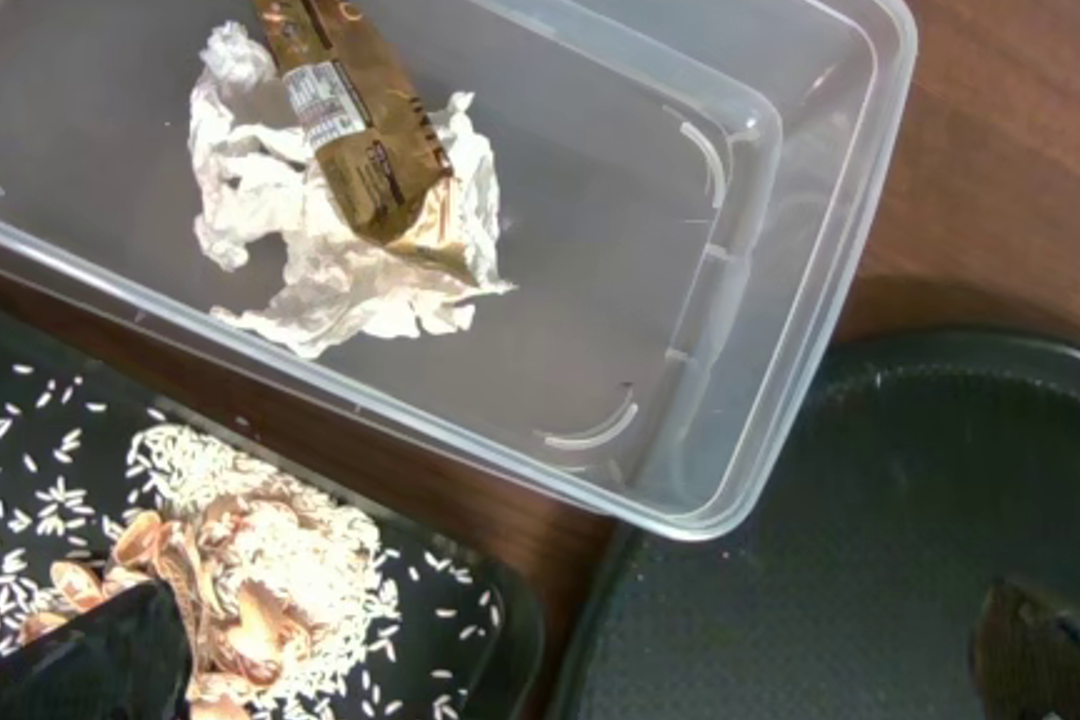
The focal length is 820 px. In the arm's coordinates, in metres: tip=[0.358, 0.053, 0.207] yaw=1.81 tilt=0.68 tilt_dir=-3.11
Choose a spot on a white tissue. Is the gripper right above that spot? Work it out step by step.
White tissue: at (361, 291)
Going straight down, the gripper lands at: (484, 542)
Gap right in the image ≈ -0.045 m
Gap up in the image ≈ 0.081 m
Image right, in the arm's axes = (cos(yaw), sin(yaw)) = (cos(1.81), sin(1.81)) = (-0.237, 0.972)
Image up, in the arm's axes = (-sin(yaw), cos(yaw)) = (-0.972, -0.237)
Move = gap right × image right + gap up × image up = -0.045 × (-0.237, 0.972) + 0.081 × (-0.972, -0.237) = (-0.068, -0.063) m
New position = tip + move = (0.358, 0.053) + (-0.068, -0.063) = (0.290, -0.010) m
Length of the move = √((-0.068)² + (-0.063)²) = 0.093 m
Lined up (within 0.02 m)? 0.093 ≥ 0.02, so no
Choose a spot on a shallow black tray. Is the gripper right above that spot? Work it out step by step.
Shallow black tray: at (998, 456)
Going straight down, the gripper lands at: (484, 542)
Gap right in the image ≈ 0.218 m
Gap up in the image ≈ 0.036 m
Image right, in the arm's axes = (cos(yaw), sin(yaw)) = (cos(1.81), sin(1.81)) = (-0.237, 0.972)
Image up, in the arm's axes = (-sin(yaw), cos(yaw)) = (-0.972, -0.237)
Move = gap right × image right + gap up × image up = 0.218 × (-0.237, 0.972) + 0.036 × (-0.972, -0.237) = (-0.087, 0.203) m
New position = tip + move = (0.358, 0.053) + (-0.087, 0.203) = (0.271, 0.256) m
Length of the move = √((-0.087)² + 0.203²) = 0.221 m
Lined up (within 0.02 m)? 0.221 ≥ 0.02, so no
